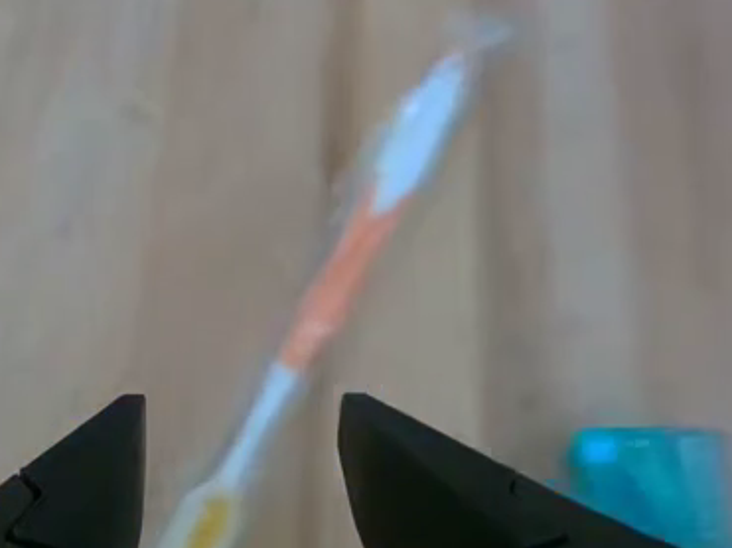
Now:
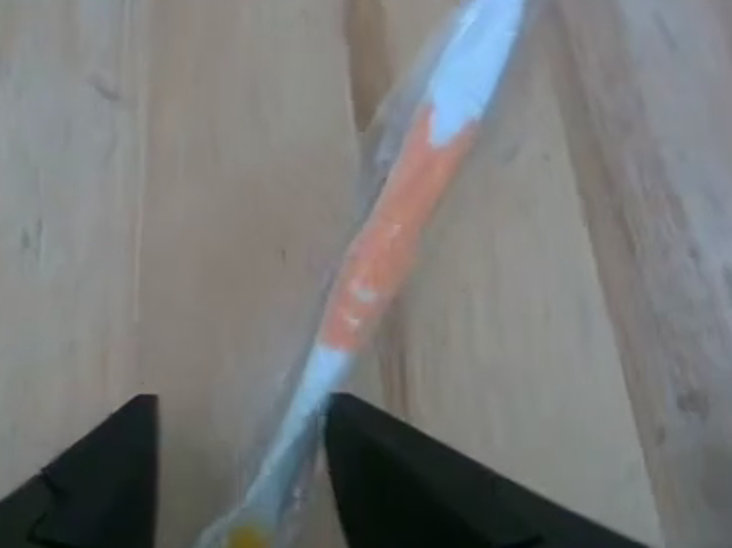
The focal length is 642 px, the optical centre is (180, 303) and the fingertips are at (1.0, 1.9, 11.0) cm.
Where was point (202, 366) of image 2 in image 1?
[188, 356]
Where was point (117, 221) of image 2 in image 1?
[130, 228]
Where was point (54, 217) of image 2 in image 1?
[81, 219]
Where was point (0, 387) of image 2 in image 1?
[34, 361]
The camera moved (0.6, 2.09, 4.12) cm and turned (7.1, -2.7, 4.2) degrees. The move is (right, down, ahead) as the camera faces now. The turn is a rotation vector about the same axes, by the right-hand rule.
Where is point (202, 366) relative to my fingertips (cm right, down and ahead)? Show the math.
Same point in image 1: (188, 356)
Lens distortion: small
Corrected for the turn = (188, 356) rotated by (-7.1, 2.7, -4.2) degrees = (226, 436)
Disparity in y = 436 - 366 = 70 px
Pixels from centre = 436 - 303 = 133 px
Depth = (focal length × move down - pixels from centre × move ahead) / disparity = (642 × 2.09 - 133 × 4.12) / 70 = (1341.78 - 547.96) / 70 = 793.82 / 70 = 11.3 cm
Right of the camera = (x - centre x) × depth / focal length = (202 - 180) × 11.3 / 642 = 0.4 cm
Down from the camera = (y - centre y) × depth / focal length = (366 - 303) × 11.3 / 642 = 1.1 cm
From the fingertips = (right, down, depth) - fingertips = (0.4, 1.1, 11.3) - (1.0, 1.9, 11.0) = (-0.6, -0.8, 0.3) cm
Between the fingers? maybe
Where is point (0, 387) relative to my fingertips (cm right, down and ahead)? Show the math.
Same point in image 1: (34, 361)
Lens distortion: small
Corrected for the turn = (34, 361) rotated by (-7.1, 2.7, -4.2) degrees = (71, 451)
Disparity in x = 71 - 0 = 71 px
Pixels from centre = 71 - 180 = -109 px
Depth = (focal length × move right - pixels from centre × move ahead) / disparity = (642 × 0.6 - (-109) × 4.12) / 71 = (385.2 - (-449.08)) / 71 = 834.28 / 71 = 11.8 cm
Right of the camera = (x - centre x) × depth / focal length = (0 - 180) × 11.8 / 642 = -3.3 cm
Down from the camera = (y - centre y) × depth / focal length = (387 - 303) × 11.8 / 642 = 1.5 cm
From the fingertips = (right, down, depth) - fingertips = (-3.3, 1.5, 11.8) - (1.0, 1.9, 11.0) = (-4.3, -0.4, 0.8) cm
Between the fingers? maybe
